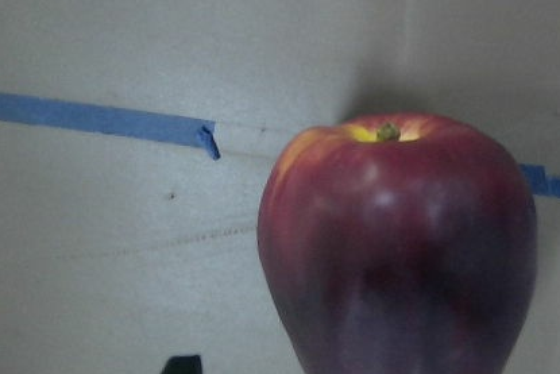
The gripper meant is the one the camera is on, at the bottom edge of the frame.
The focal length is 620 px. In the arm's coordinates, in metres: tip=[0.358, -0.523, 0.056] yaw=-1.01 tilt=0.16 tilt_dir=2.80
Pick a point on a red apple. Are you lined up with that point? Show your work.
Red apple: at (397, 220)
Going straight down, the gripper lands at: (391, 370)
Error right in the image ≈ 0.002 m
Error up in the image ≈ 0.043 m
Image right, in the arm's axes = (cos(yaw), sin(yaw)) = (cos(-1.01), sin(-1.01)) = (0.532, -0.847)
Image up, in the arm's axes = (-sin(yaw), cos(yaw)) = (0.847, 0.532)
Move = error right × image right + error up × image up = 0.002 × (0.532, -0.847) + 0.043 × (0.847, 0.532) = (0.037, 0.021) m
Goal = tip + move = (0.358, -0.523) + (0.037, 0.021) = (0.395, -0.502) m
Distance to move = √(0.037² + 0.021²) = 0.043 m
Lined up (within 0.02 m)? 0.043 ≥ 0.02, so no
